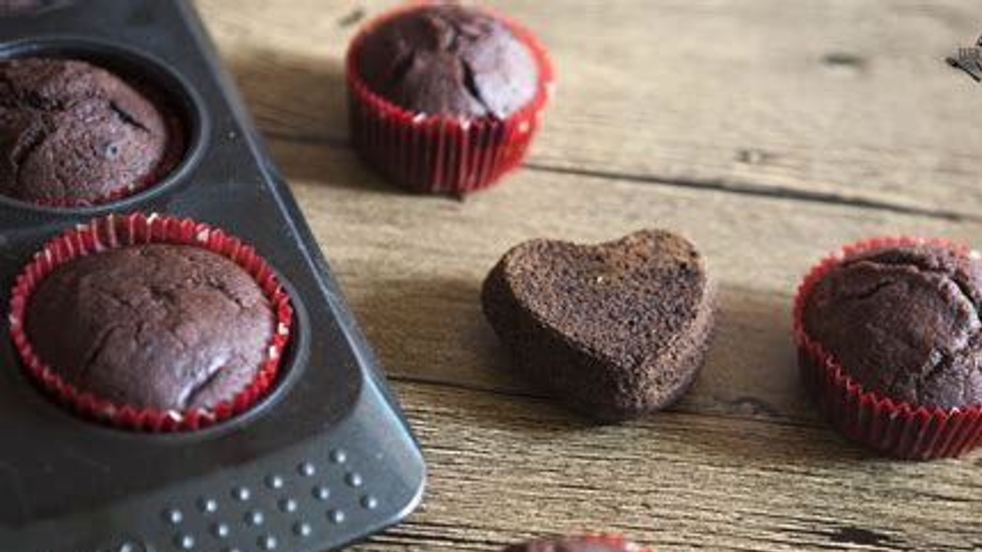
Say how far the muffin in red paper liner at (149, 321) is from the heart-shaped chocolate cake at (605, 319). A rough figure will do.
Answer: About 5 inches.
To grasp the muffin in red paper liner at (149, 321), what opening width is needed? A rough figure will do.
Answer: I'd estimate 3 inches.
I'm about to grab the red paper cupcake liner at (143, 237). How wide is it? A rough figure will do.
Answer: Just about 3 inches.
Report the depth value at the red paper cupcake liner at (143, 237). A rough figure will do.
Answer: It's about 23 inches away.
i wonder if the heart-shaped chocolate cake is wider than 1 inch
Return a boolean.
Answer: true
